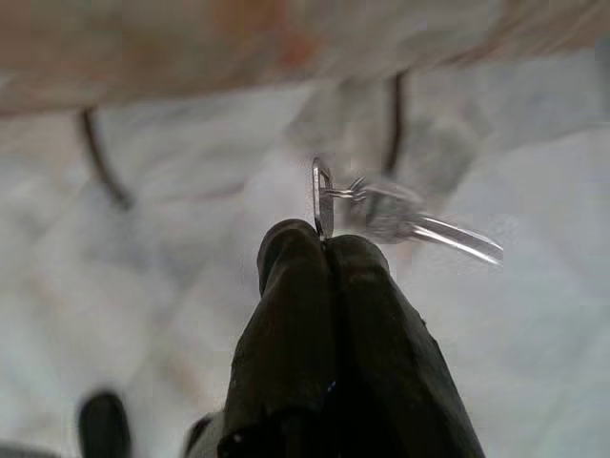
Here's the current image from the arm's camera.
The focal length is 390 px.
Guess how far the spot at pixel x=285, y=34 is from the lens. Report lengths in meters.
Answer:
0.342m.
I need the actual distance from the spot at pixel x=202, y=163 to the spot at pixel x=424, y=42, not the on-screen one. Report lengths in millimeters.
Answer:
477mm.
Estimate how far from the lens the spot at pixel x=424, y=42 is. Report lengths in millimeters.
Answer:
382mm.
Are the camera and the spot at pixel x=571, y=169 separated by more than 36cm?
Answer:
Yes.
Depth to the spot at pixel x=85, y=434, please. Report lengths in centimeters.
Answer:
61.9cm.
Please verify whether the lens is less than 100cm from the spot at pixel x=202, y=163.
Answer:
Yes.
